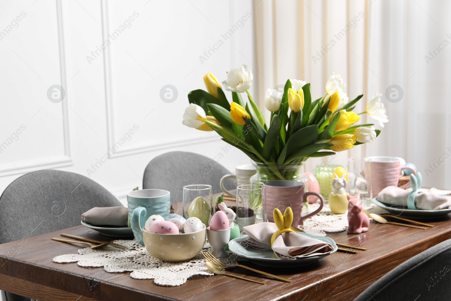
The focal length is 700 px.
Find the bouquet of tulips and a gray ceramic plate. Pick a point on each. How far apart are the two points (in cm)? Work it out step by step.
Bouquet of tulips: pixel (285, 121), depth ≈ 162.2 cm
Gray ceramic plate: pixel (271, 256), depth ≈ 134.6 cm
Gap in the image plane ≈ 27.6 cm
Depth gap = 162.2 − 134.6 = 27.6 cm
Distance = √(gap in the image plane² + depth gap²) = √(27.6² + 27.6²) = 39.0 cm
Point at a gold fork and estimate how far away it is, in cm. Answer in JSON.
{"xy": [225, 267], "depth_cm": 131.2}
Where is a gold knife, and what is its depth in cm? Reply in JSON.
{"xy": [93, 241], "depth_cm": 148.1}
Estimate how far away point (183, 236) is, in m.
1.324
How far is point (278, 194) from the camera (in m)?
1.541
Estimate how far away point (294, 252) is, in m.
1.295
